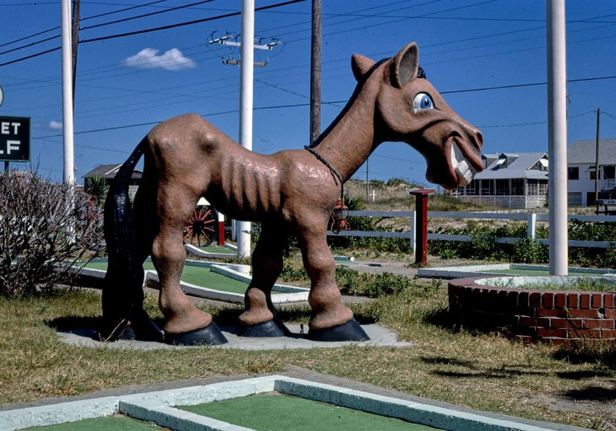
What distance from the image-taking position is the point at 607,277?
1004cm

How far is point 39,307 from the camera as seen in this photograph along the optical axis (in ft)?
30.0

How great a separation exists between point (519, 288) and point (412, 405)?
3.24 metres

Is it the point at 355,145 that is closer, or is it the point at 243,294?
the point at 355,145

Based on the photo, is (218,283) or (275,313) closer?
(275,313)

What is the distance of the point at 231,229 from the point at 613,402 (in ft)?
63.7

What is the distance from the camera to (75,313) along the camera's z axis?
352 inches

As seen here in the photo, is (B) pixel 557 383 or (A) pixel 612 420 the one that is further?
(B) pixel 557 383

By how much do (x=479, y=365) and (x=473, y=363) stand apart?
0.08 m

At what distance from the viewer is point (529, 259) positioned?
17.4 m

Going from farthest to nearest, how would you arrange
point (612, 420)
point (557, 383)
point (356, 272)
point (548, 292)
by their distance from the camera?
point (356, 272), point (548, 292), point (557, 383), point (612, 420)

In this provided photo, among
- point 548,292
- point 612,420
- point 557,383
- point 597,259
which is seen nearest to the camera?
point 612,420

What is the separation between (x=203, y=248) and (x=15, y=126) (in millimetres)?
6724

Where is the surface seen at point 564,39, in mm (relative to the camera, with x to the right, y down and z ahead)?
(2786, -1908, 8438)

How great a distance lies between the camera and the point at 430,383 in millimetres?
5562

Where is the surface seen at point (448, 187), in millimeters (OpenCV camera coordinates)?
(1357, -272, 7508)

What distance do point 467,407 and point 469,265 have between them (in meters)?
11.7

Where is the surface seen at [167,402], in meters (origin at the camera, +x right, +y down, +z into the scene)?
(-0.87, 1.15, 4.81)

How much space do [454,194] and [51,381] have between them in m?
60.4

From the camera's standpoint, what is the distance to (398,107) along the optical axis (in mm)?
7340

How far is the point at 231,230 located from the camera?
81.4 ft

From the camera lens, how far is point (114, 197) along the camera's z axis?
6949 mm

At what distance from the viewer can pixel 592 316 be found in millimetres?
6840
